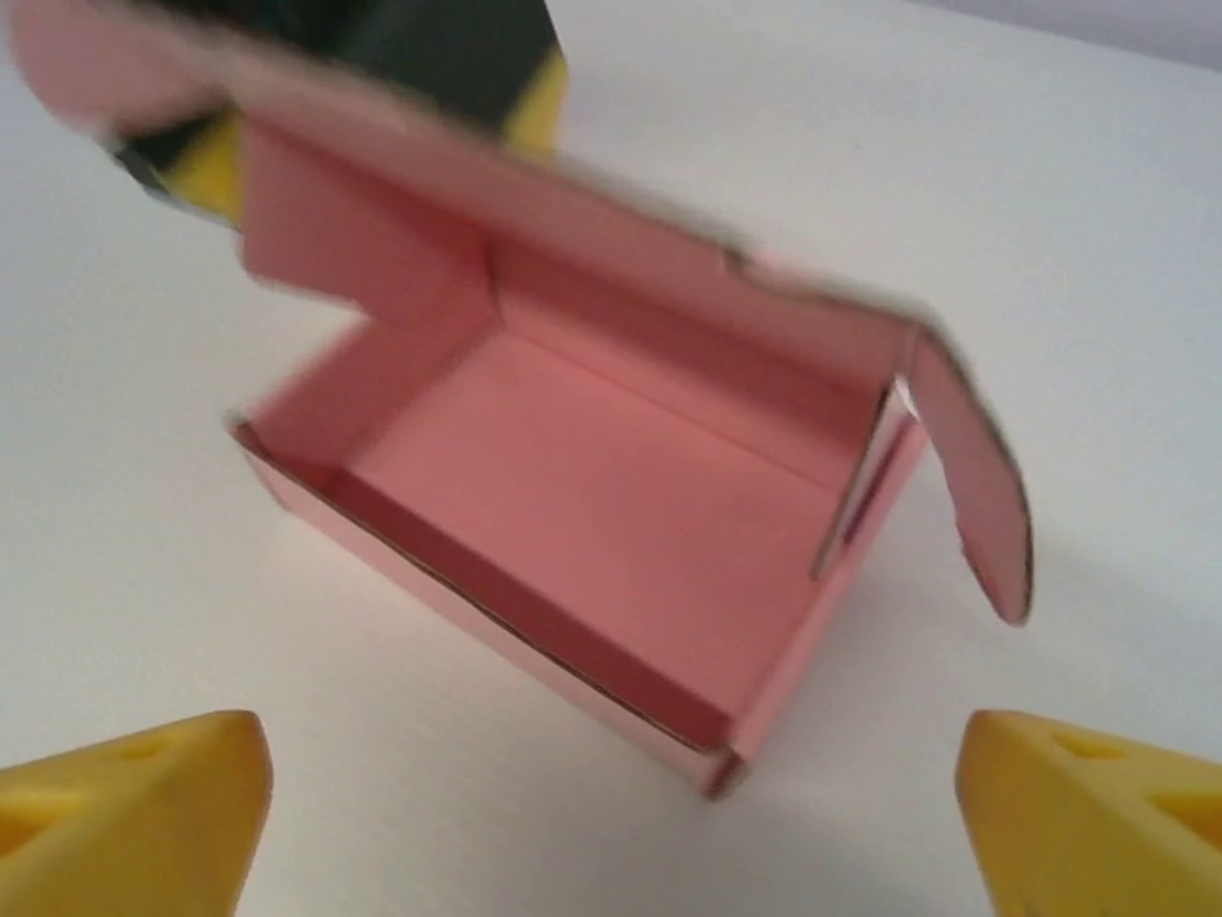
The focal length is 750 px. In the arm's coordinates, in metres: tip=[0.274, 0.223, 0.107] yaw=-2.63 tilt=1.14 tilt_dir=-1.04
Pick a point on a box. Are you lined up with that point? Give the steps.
Box: at (573, 507)
Spot straight below the gripper: (640, 876)
Error right in the picture: about -0.018 m
Error up in the picture: about 0.101 m
Picture right, in the arm's axes = (cos(yaw), sin(yaw)) = (cos(-2.63), sin(-2.63)) = (-0.872, -0.490)
Picture up, in the arm's axes = (-sin(yaw), cos(yaw)) = (0.490, -0.872)
Move = error right * picture right + error up * picture up = -0.018 * (-0.872, -0.490) + 0.101 * (0.490, -0.872) = (0.065, -0.079) m
Goal = tip + move = (0.274, 0.223) + (0.065, -0.079) = (0.339, 0.144) m
Length of the move = sqrt(0.065^2 + (-0.079)^2) = 0.102 m
Lined up (within 0.02 m)? 0.102 >= 0.02, so no
